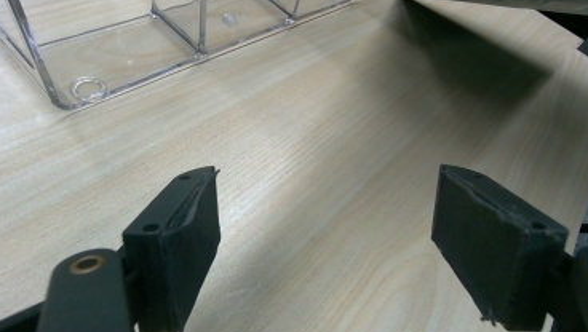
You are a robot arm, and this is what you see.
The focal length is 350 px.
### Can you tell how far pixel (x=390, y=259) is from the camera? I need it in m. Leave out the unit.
0.166

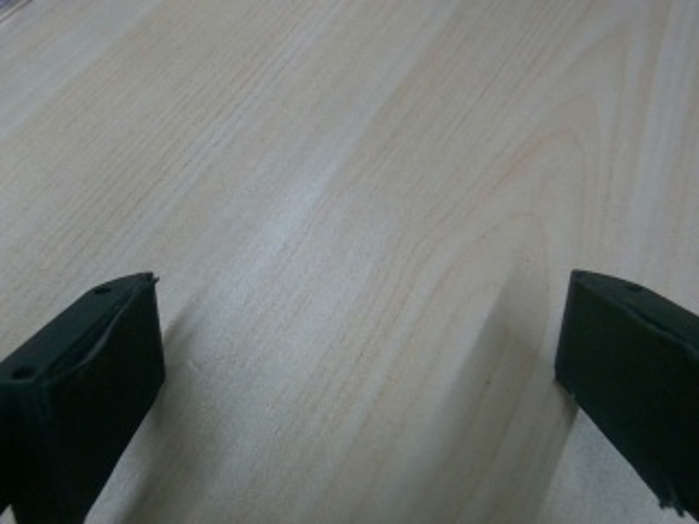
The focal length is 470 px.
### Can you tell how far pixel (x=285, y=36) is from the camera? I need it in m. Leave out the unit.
0.149

